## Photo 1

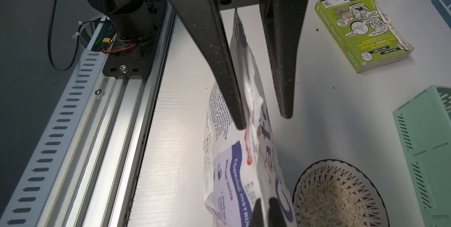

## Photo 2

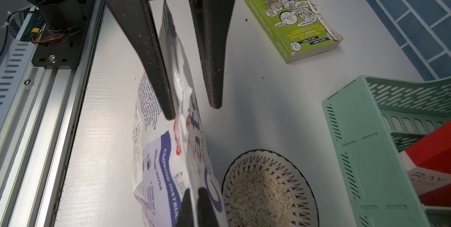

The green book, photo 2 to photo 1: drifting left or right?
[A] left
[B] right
[B]
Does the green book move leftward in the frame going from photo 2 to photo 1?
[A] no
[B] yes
[A]
